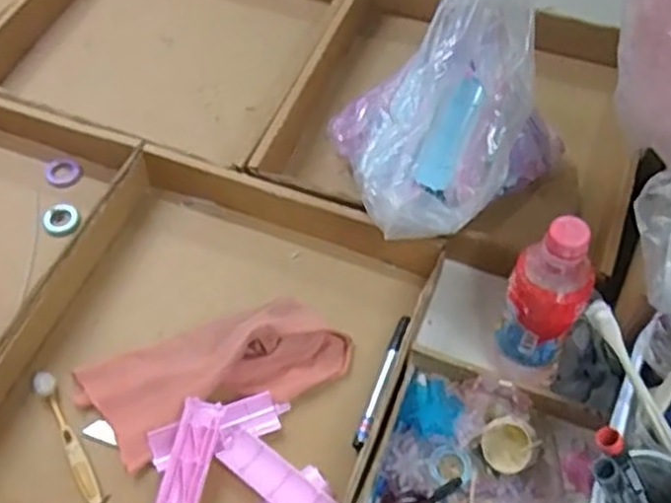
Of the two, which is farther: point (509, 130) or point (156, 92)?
point (156, 92)

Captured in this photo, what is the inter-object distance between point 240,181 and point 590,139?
0.39 meters

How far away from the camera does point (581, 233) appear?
530mm

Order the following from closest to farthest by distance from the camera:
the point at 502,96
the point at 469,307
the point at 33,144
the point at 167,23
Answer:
the point at 502,96, the point at 469,307, the point at 33,144, the point at 167,23

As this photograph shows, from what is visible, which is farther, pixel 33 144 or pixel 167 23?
pixel 167 23

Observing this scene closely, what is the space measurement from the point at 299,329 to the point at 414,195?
169 mm

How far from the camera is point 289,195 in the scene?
747 mm

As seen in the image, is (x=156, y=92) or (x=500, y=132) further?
(x=156, y=92)

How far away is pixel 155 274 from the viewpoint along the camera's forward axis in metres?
0.76

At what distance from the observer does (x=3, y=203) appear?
802 mm

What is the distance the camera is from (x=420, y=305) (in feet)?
2.25

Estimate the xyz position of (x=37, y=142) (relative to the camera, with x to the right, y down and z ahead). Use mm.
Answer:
(-341, -125, 839)

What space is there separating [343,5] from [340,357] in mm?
455

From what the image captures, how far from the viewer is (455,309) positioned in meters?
0.75

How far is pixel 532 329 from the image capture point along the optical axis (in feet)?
1.92

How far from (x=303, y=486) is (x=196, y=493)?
90 millimetres

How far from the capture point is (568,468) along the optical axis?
634 millimetres

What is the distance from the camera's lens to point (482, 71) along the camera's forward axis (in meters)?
0.66

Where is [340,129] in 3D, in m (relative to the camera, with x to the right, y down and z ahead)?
(0.006, -0.136, 0.813)

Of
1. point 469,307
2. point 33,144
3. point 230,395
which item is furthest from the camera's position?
point 33,144

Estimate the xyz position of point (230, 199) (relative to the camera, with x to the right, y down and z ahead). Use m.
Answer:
(-0.113, -0.056, 0.785)

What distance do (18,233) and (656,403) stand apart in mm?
639

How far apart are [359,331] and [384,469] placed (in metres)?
0.14
